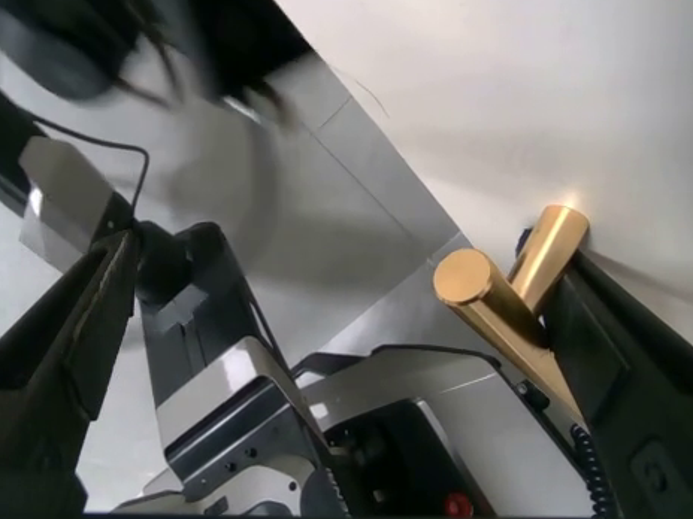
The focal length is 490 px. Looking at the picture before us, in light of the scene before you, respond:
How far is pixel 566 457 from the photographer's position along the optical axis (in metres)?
0.52

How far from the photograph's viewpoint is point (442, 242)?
0.93 meters

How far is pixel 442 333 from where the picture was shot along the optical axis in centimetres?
88.5

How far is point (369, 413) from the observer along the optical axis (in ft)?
2.04

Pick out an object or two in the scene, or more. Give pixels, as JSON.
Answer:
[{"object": "brass handle", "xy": [513, 294]}]

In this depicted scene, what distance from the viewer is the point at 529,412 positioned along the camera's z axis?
21.79 inches

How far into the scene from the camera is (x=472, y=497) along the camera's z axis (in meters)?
0.51

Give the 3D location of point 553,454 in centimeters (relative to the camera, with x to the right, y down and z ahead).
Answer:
(20.9, 19.9, 52.3)

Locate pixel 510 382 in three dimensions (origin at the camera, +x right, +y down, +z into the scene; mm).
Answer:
(185, 141, 585)

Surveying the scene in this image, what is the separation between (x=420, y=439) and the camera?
0.57 metres

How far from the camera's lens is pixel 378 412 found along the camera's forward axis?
2.026 feet
